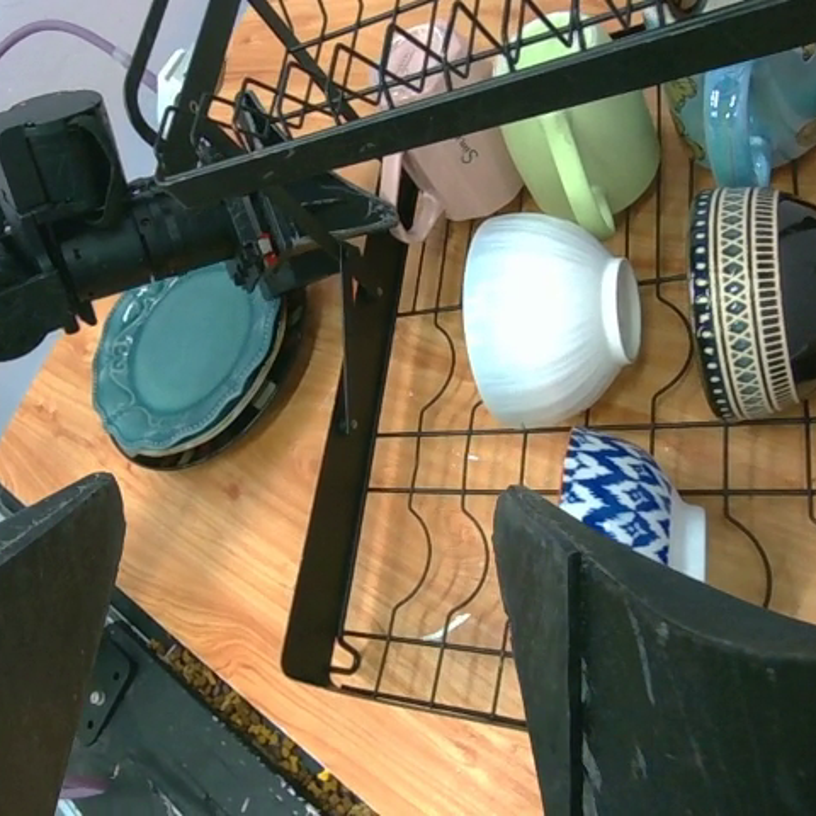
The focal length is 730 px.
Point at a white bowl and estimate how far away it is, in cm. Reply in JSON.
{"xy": [549, 289], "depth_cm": 35.0}
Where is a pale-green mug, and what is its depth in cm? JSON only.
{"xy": [583, 152], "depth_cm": 39.7}
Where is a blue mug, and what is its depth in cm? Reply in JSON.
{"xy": [753, 109], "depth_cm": 34.8}
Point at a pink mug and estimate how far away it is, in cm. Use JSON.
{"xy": [459, 169], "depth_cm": 45.0}
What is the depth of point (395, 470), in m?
0.495
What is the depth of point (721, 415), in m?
0.338
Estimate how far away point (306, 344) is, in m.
0.585
